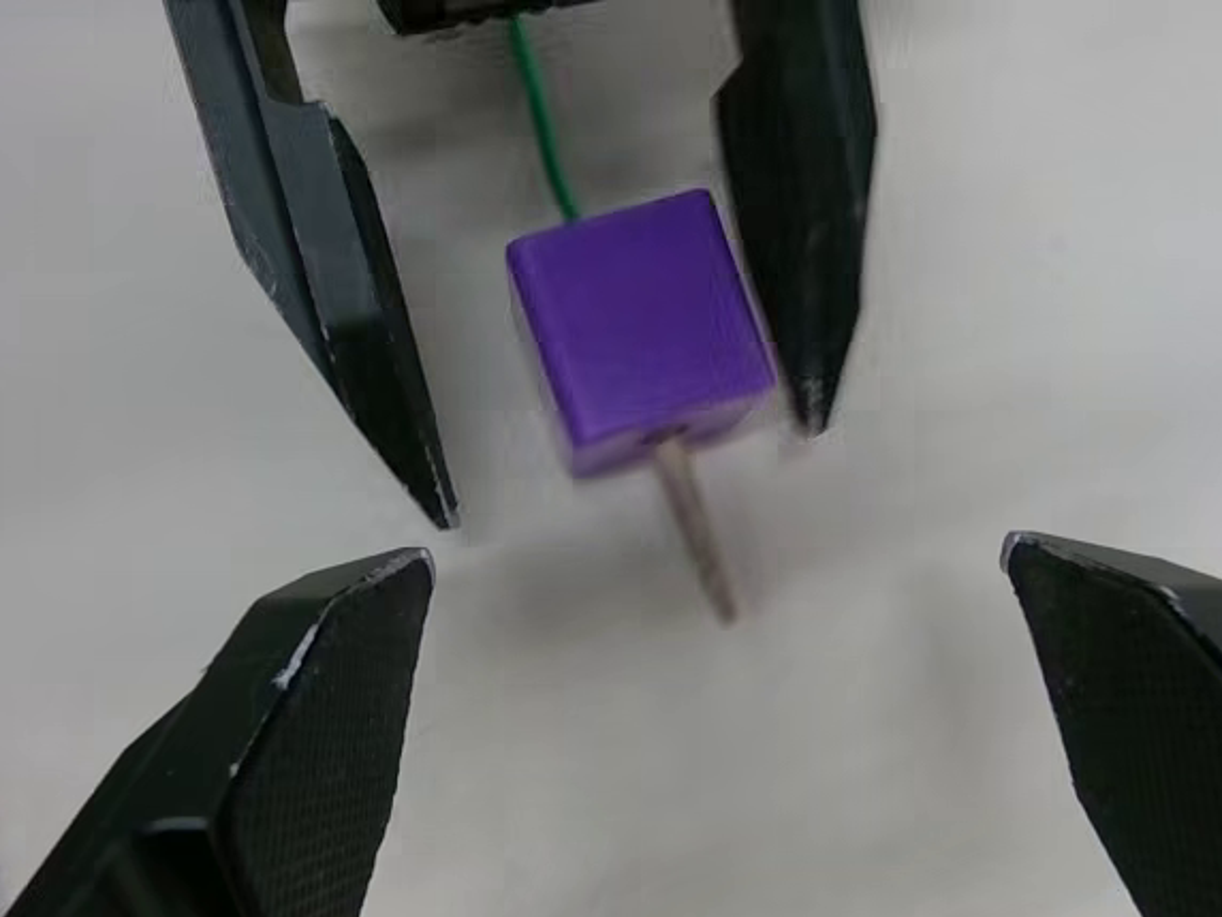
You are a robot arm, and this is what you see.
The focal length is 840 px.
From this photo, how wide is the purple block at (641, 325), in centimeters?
2.9cm
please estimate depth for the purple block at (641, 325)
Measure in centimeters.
11.3cm
